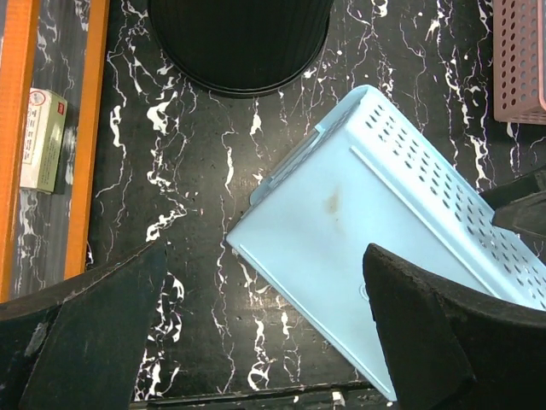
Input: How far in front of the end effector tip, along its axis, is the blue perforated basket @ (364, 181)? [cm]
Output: The blue perforated basket @ (364, 181): 9.7 cm.
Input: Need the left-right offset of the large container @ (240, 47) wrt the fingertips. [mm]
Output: Should be 27 mm left.
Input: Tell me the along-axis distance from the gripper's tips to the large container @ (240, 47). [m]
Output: The large container @ (240, 47): 0.258 m.
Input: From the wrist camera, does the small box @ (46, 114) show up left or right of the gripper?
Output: Looks like left.
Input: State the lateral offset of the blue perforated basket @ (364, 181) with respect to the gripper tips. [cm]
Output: Estimate: 7.5 cm right.
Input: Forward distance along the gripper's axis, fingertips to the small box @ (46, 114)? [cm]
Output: About 23.1 cm along the axis.
